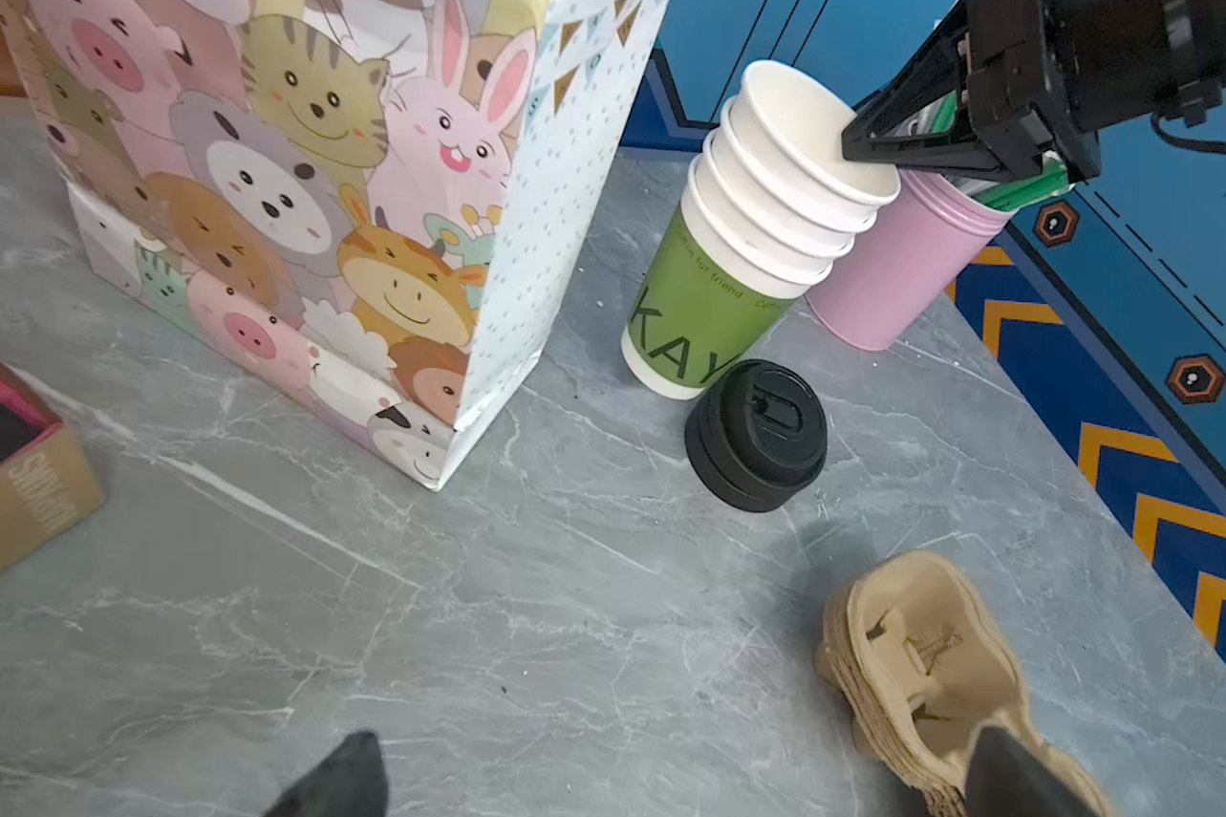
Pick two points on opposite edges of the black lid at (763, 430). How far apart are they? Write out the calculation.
Real size: about 9.3 cm
Edges: (708, 486), (808, 386)
Apparent size = sqrt((808 - 708)^2 + (486 - 386)^2) = 141 px
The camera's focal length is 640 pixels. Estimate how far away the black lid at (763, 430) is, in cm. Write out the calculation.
Depth = focal length * real size / apparent size = 640 * 9.3 / 141 = 42.2 cm
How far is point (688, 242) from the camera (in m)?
0.331
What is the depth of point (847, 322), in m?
0.581
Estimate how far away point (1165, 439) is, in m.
0.635
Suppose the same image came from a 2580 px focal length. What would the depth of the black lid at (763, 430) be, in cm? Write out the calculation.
Depth = focal length * real size / apparent size = 2580 * 9.3 / 141 = 170.2 cm
